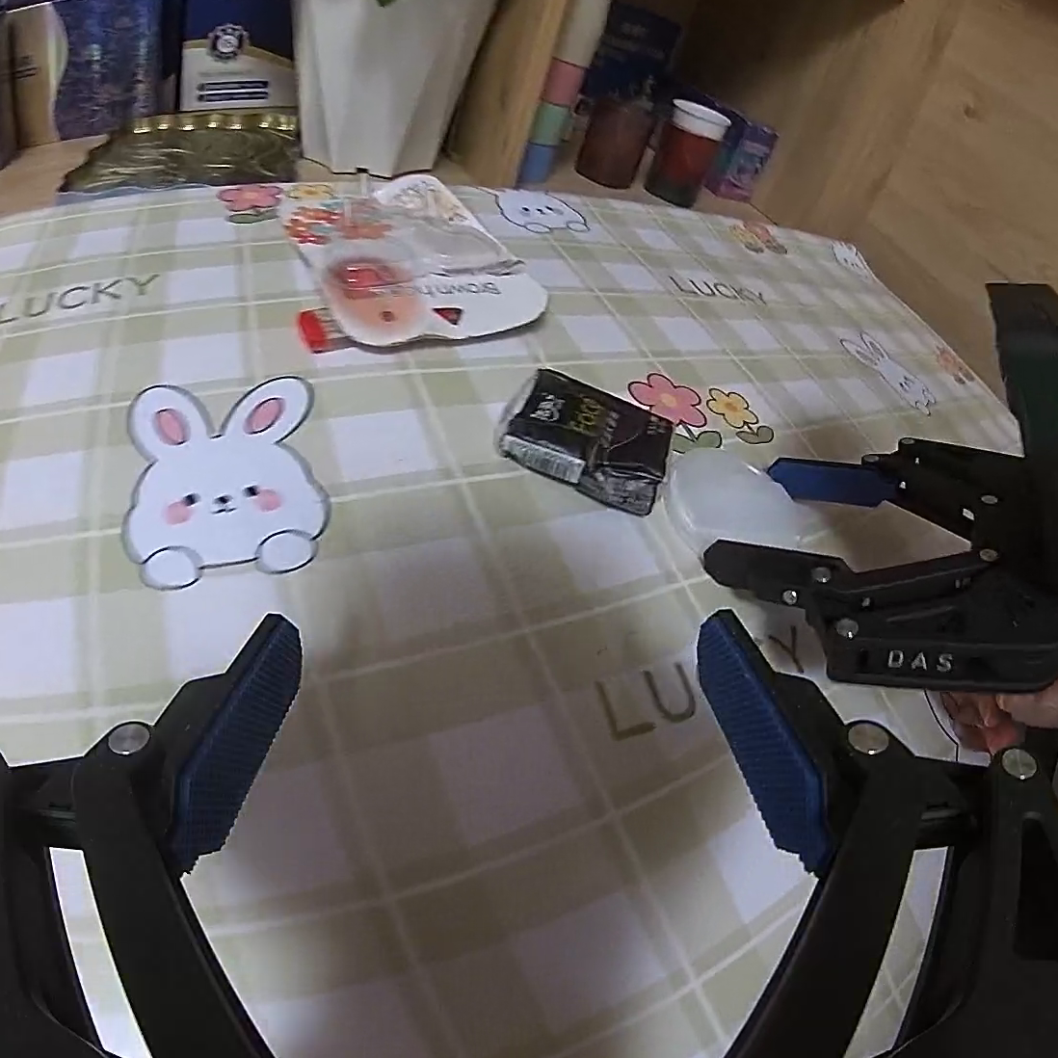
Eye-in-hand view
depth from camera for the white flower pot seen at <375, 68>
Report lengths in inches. 14.7 inches
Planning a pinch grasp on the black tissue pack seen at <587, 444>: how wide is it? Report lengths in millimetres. 66 millimetres
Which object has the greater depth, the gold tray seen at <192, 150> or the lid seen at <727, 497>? the gold tray
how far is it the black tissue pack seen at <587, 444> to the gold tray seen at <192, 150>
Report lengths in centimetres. 47.8 centimetres
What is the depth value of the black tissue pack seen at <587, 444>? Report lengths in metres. 0.218 metres
